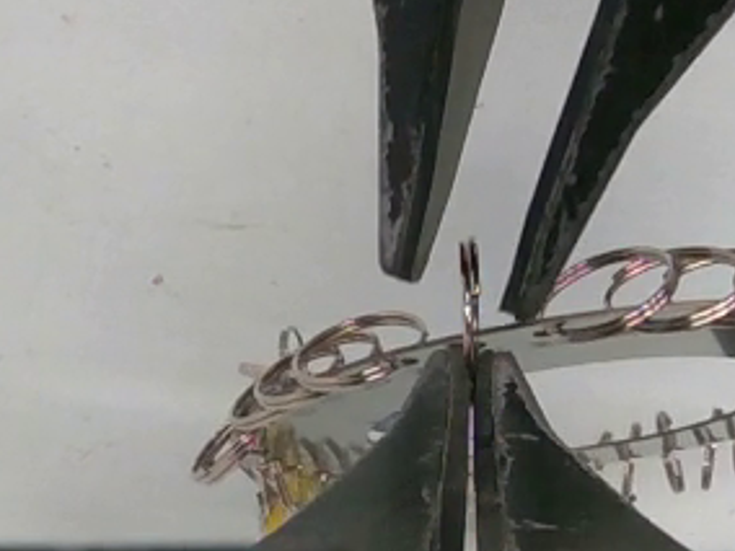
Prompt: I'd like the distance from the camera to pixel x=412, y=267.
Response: around 14.6 cm

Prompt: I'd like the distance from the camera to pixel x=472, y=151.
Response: around 40.5 cm

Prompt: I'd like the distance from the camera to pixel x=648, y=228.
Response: around 38.2 cm

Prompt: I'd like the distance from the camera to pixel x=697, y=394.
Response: around 35.9 cm

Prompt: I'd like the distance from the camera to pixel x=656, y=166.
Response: around 38.9 cm

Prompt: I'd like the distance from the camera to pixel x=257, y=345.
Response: around 39.6 cm

